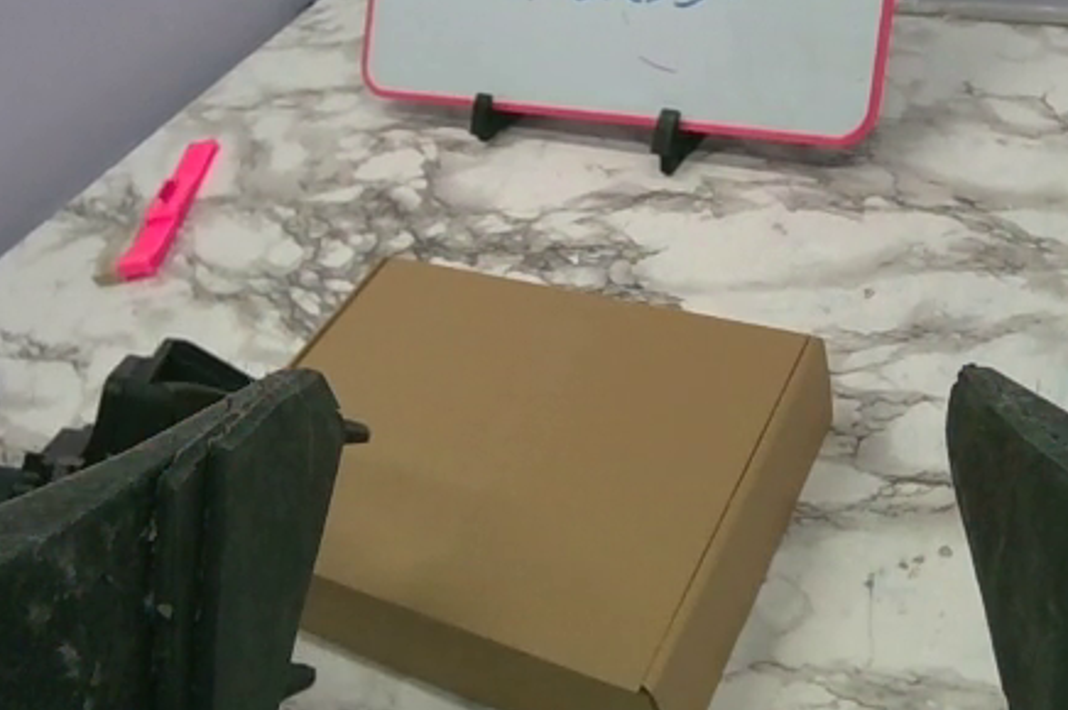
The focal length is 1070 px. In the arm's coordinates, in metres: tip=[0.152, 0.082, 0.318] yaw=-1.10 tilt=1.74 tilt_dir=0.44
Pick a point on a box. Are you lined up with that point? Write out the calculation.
Box: at (564, 503)
Where the gripper would land if it went straight down: below the picture
Offset right in the picture: about -0.092 m
Offset up in the picture: about 0.171 m
Picture right, in the arm's axes = (cos(yaw), sin(yaw)) = (cos(-1.10), sin(-1.10)) = (0.454, -0.891)
Picture up, in the arm's axes = (-sin(yaw), cos(yaw)) = (0.891, 0.454)
Move = offset right * picture right + offset up * picture up = -0.092 * (0.454, -0.891) + 0.171 * (0.891, 0.454) = (0.111, 0.160) m
Target = tip + move = (0.152, 0.082) + (0.111, 0.160) = (0.263, 0.242) m
Length of the move = sqrt(0.111^2 + 0.160^2) = 0.195 m
Lined up (within 0.02 m)? 0.195 >= 0.02, so no
